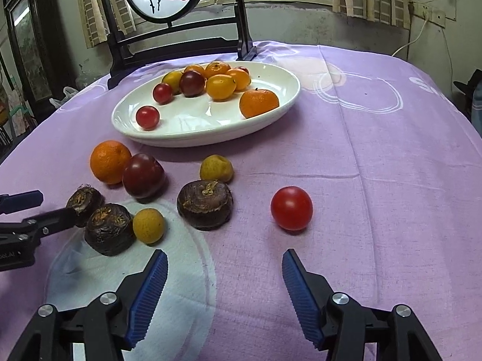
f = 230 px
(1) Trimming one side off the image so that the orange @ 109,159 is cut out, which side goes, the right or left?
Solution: left
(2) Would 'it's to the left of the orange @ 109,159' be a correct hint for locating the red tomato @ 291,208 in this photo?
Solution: no
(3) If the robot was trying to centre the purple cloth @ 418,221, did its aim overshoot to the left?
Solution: yes
